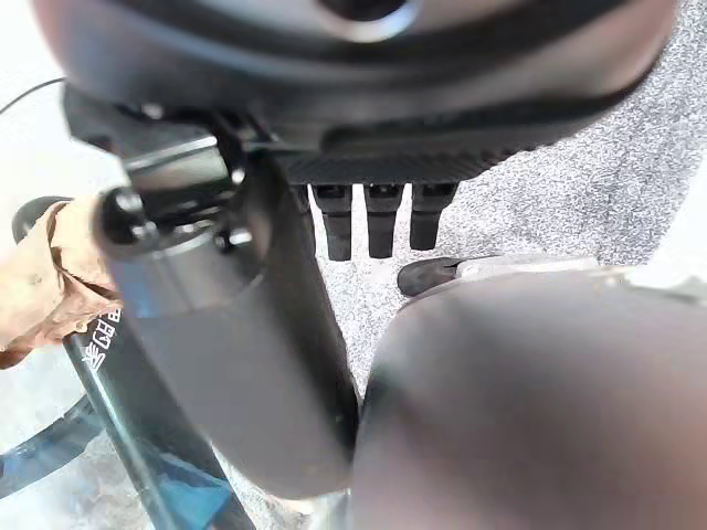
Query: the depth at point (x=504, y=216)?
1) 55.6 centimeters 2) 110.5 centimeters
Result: 1)
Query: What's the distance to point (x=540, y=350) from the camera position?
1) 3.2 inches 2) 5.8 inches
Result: 1)
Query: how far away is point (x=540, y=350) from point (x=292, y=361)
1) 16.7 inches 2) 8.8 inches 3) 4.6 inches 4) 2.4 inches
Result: 4)
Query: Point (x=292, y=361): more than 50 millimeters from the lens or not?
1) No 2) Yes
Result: 2)
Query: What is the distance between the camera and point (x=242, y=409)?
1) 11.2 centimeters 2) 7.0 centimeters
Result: 2)
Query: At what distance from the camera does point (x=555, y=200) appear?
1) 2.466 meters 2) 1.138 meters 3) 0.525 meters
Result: 3)
